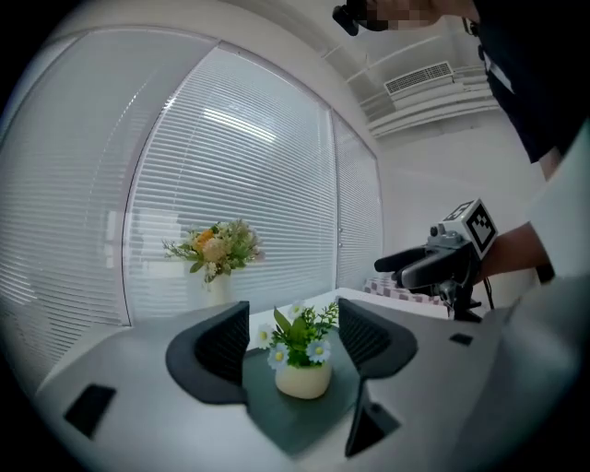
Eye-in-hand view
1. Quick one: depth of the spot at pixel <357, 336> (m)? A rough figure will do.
0.07 meters
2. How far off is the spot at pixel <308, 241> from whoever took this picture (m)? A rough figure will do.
0.74 meters
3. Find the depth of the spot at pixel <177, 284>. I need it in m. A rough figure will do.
0.35 meters
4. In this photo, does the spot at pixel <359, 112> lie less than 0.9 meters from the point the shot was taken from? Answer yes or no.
no
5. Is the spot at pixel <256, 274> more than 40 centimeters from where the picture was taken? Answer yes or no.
yes
